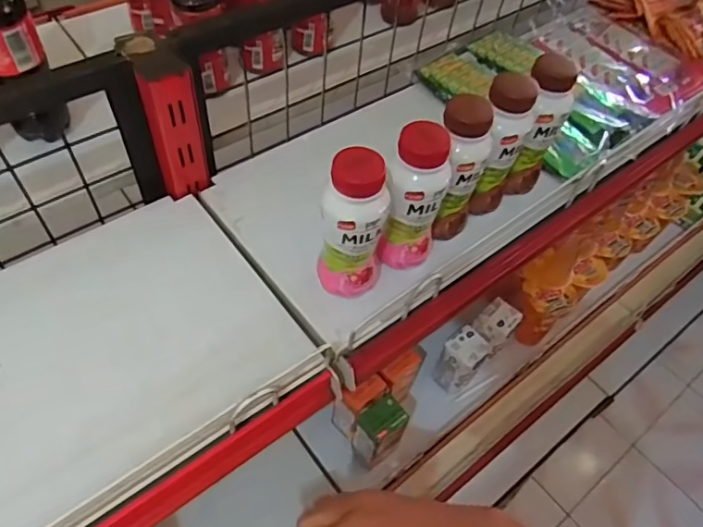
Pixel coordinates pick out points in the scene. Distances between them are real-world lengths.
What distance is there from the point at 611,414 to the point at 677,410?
0.215 metres

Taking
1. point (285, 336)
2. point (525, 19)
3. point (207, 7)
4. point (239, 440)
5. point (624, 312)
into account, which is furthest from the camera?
point (624, 312)

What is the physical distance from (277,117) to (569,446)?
1.266m

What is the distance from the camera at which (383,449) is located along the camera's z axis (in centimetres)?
64.0

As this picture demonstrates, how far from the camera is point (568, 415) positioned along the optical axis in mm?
1418

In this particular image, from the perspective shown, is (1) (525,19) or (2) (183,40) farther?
(1) (525,19)

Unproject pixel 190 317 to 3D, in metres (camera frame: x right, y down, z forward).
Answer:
(-0.145, 0.049, 0.478)

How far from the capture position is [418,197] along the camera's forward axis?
42.6cm

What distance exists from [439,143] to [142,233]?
29.3cm

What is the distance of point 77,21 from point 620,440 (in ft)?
5.291

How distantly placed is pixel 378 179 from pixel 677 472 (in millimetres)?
1615

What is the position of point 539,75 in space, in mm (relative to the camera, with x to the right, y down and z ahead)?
(168, -168, 490)

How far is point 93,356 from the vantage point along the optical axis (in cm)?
44.4

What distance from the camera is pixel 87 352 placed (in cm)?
44.4

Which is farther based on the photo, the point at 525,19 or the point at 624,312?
the point at 624,312

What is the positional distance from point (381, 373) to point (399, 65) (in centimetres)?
38.4

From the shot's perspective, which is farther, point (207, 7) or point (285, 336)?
point (207, 7)

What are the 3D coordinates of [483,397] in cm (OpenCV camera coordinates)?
(17.6, 18.0, 73.3)

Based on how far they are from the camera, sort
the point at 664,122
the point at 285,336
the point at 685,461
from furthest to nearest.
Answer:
the point at 685,461 → the point at 664,122 → the point at 285,336

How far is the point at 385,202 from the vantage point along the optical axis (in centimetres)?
41.1

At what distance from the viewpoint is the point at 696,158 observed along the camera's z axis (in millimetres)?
889

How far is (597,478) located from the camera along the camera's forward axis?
1459 millimetres

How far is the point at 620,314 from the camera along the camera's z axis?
49.47 inches
